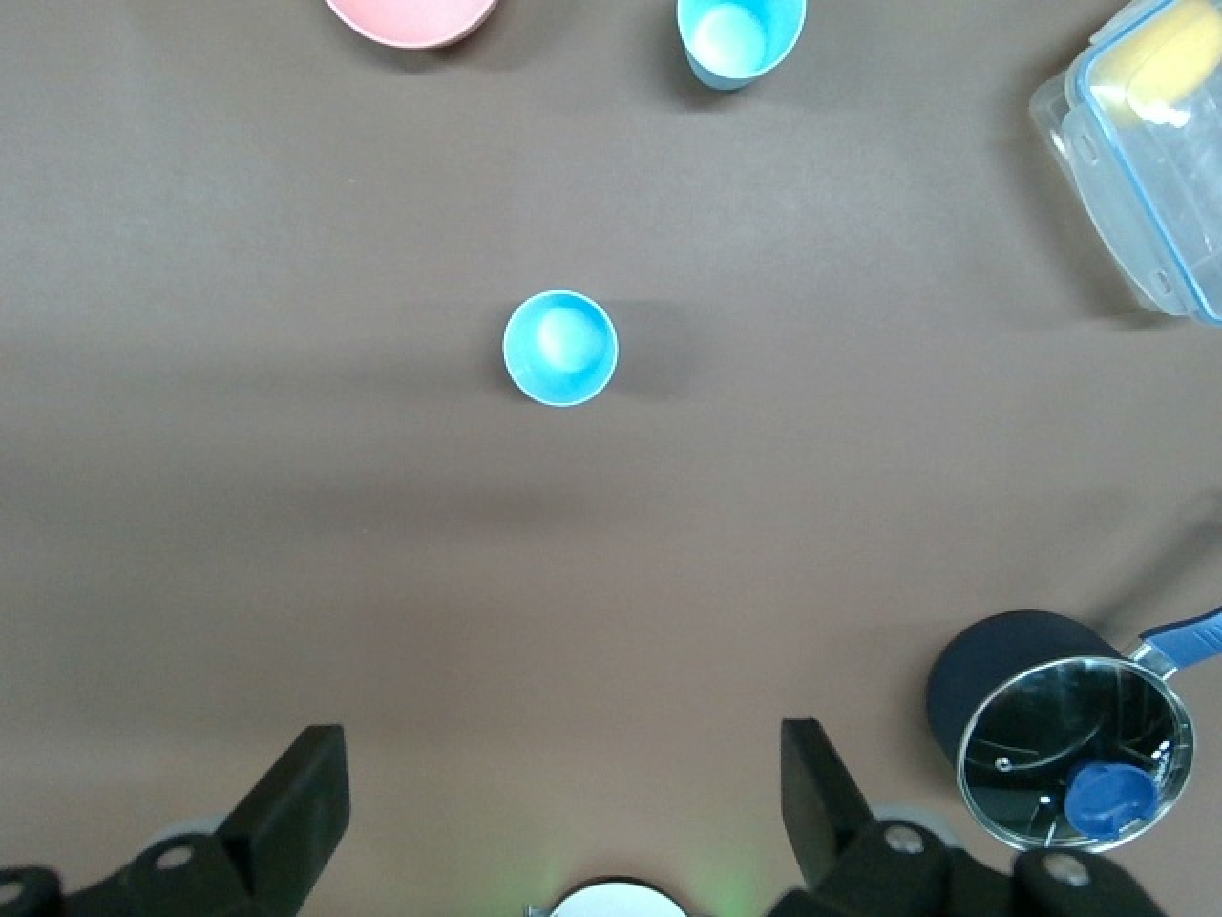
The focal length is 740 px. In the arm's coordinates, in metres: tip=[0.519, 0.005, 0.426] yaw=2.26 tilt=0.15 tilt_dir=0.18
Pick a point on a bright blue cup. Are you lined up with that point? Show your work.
Bright blue cup: pixel (562, 344)
Where the gripper would land: (636, 403)
Gap right in the image ≈ -0.056 m
Gap up in the image ≈ 0.046 m
Image right, in the arm's axes = (cos(yaw), sin(yaw)) = (cos(2.26), sin(2.26)) = (-0.636, 0.772)
Image up, in the arm's axes = (-sin(yaw), cos(yaw)) = (-0.772, -0.636)
Move = gap right × image right + gap up × image up = -0.056 × (-0.636, 0.772) + 0.046 × (-0.772, -0.636) = (0.000, -0.072) m
Goal = tip + move = (0.519, 0.005) + (0.000, -0.072) = (0.519, -0.067) m
Length of the move = √(0.000² + (-0.072)²) = 0.072 m
Lined up (within 0.02 m)? 0.072 ≥ 0.02, so no
